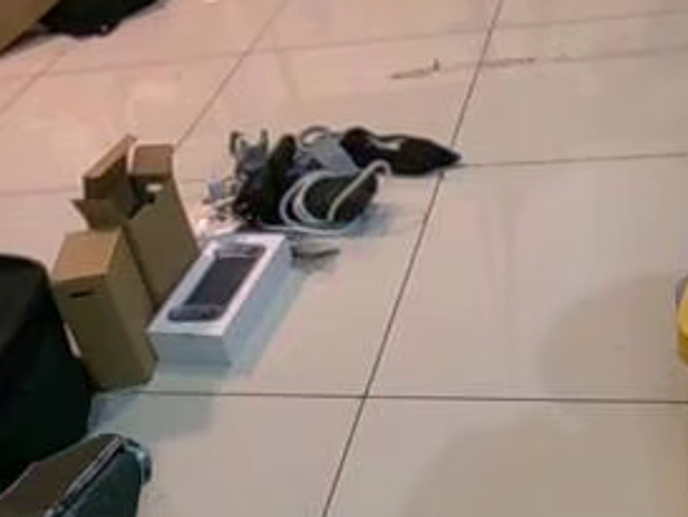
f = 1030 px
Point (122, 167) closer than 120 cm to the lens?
No
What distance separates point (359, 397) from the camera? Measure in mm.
That's 1346 mm.
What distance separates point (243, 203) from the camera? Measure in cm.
I'd say 173 cm.
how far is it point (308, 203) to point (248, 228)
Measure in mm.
108 mm or so.
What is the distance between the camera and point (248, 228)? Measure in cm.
About 170 cm.
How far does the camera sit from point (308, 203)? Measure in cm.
Around 169 cm.
